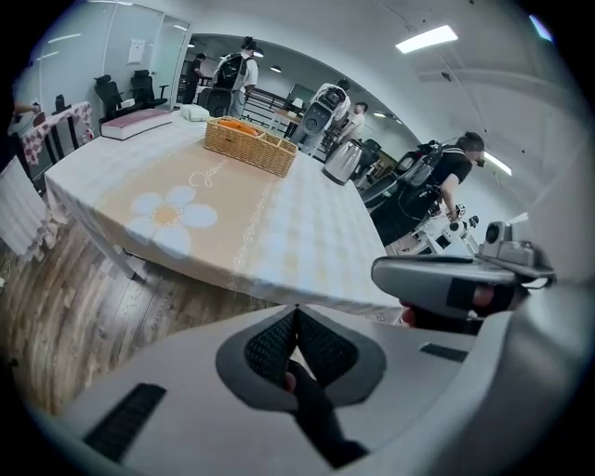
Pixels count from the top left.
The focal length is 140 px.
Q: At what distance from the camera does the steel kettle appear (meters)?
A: 0.610
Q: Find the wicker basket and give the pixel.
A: column 248, row 150
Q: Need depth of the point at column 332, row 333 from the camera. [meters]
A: 0.067
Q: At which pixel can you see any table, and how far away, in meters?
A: column 306, row 244, 0.313 meters
